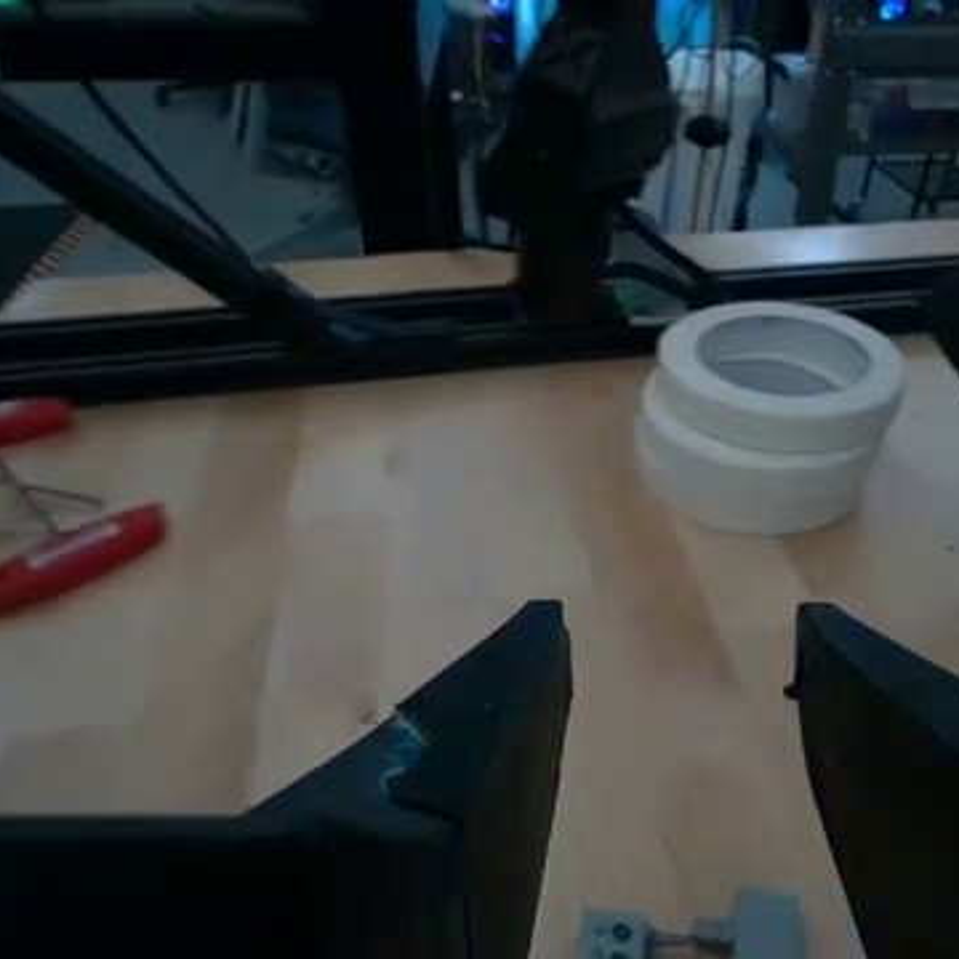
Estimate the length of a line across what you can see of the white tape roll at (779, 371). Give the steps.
Real size ≈ 10.6 cm
Opposite edges: (659, 376), (901, 376)
Size in the image = 901 − 659 = 242 px
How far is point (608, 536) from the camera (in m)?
0.386
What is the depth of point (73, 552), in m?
0.356
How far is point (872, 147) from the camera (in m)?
2.266
